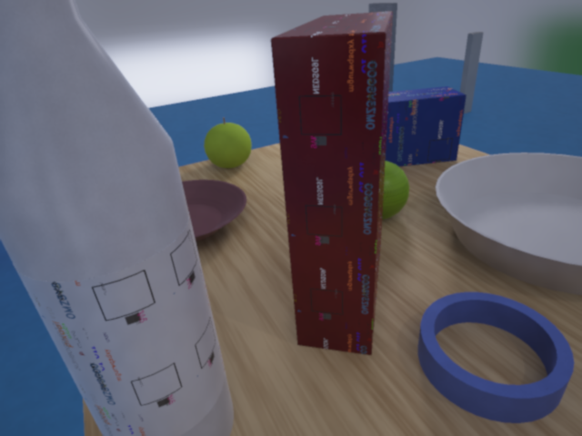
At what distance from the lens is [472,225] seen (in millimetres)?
432

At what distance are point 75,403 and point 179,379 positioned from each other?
1.227 metres

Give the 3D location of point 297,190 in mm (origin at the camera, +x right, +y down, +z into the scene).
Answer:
(4, -17, 239)

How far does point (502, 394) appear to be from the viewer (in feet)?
0.769

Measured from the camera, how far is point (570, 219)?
42.9cm

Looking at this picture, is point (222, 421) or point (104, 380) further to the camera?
point (222, 421)

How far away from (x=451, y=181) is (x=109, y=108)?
407 mm

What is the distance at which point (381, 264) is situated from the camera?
0.390 meters

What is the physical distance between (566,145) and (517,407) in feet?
9.705

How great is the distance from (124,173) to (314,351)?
21.4cm

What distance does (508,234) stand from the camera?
0.412 m

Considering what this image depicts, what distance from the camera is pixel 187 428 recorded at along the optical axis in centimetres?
21.1

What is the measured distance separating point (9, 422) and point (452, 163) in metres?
1.350

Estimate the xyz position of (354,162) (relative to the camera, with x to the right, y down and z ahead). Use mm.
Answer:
(35, -31, 221)

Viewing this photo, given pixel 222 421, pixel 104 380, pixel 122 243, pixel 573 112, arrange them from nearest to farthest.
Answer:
pixel 122 243, pixel 104 380, pixel 222 421, pixel 573 112

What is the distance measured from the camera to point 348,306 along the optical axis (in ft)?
0.904

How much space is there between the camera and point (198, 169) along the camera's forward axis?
0.641 meters

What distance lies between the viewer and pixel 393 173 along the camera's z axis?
430 mm

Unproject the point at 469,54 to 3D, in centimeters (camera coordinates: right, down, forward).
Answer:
(141.0, -129.5, 311.9)

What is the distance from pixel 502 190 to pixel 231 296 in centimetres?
35.8

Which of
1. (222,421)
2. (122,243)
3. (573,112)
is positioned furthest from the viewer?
(573,112)

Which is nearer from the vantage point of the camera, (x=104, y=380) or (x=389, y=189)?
(x=104, y=380)
